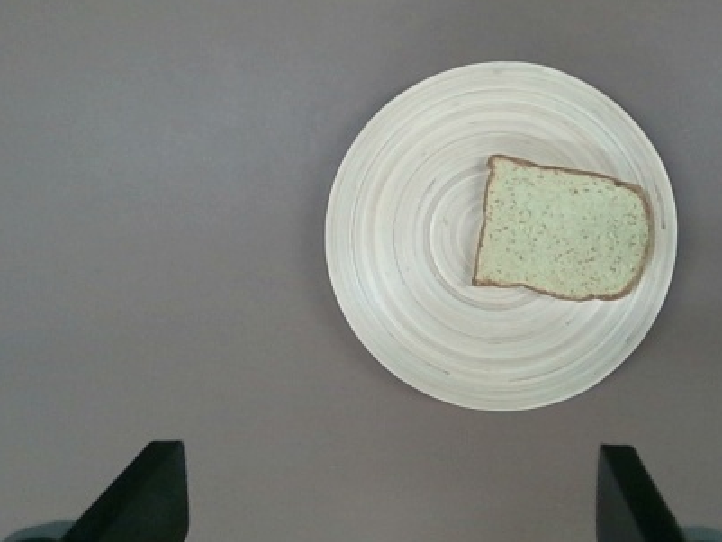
Query: how wide the bread is?
A. 68 millimetres
B. 143 millimetres
Result: B. 143 millimetres
Query: Verify: width of the plate > 230 millimetres?
A. Yes
B. No
Result: A. Yes
Query: How far into the scene is the plate, counting from the camera?
A. 629 millimetres
B. 411 millimetres
Result: A. 629 millimetres
